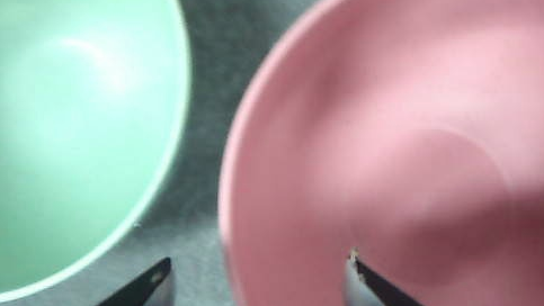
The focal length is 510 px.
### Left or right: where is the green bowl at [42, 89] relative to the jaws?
left

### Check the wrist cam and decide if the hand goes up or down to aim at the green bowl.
up

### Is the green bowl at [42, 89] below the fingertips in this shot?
no

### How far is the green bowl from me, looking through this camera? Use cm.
23.9 centimeters

